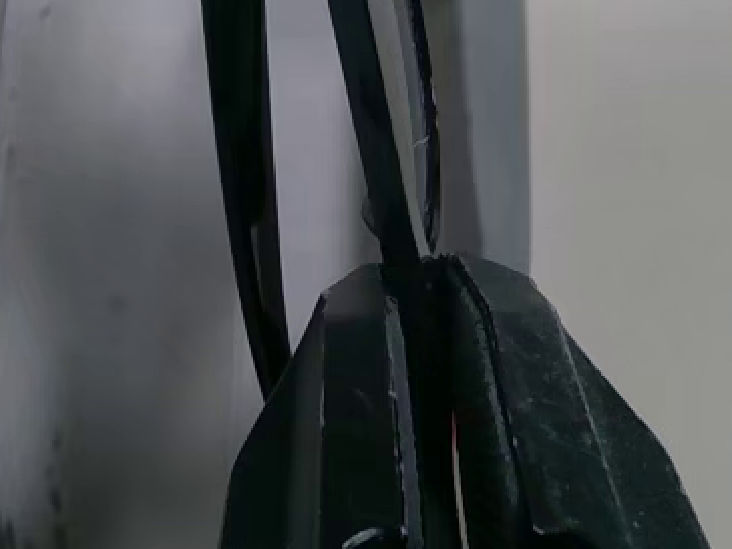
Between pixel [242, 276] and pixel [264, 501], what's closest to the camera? Pixel [264, 501].
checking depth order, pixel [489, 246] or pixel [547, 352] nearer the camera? Pixel [547, 352].
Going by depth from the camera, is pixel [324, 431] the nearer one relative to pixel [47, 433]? Yes.
